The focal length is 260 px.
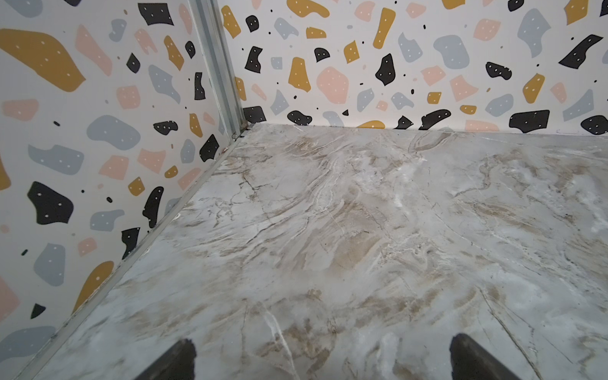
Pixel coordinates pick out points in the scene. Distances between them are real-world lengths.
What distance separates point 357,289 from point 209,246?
0.528 feet

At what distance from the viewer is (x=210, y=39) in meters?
0.456

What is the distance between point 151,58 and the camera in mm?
377

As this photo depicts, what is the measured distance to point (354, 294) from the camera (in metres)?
0.215

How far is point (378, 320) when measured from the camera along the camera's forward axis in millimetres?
195

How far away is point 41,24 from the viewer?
269 millimetres

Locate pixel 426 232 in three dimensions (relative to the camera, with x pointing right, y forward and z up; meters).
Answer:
(0.128, 0.259, -0.042)

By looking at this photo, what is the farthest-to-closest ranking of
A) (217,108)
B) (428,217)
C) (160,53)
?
(217,108) > (160,53) > (428,217)

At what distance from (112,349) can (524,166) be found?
48.4cm

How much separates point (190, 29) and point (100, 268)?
0.351 meters

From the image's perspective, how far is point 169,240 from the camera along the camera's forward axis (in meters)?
0.294

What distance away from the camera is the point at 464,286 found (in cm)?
20.8

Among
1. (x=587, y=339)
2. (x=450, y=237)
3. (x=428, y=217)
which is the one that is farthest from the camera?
(x=428, y=217)

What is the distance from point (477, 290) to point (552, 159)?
0.260 meters

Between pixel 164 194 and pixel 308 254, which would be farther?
pixel 164 194

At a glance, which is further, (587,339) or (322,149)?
(322,149)

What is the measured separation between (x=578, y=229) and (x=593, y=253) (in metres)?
0.031

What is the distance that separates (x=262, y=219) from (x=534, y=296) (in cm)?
26.5

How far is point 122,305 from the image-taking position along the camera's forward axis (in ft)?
0.777

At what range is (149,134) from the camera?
0.379m

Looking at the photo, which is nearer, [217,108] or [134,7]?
[134,7]

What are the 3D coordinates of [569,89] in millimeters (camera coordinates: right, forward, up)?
(412, 383, 145)

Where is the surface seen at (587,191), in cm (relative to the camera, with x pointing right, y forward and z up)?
(33.1, 27.9, -0.2)
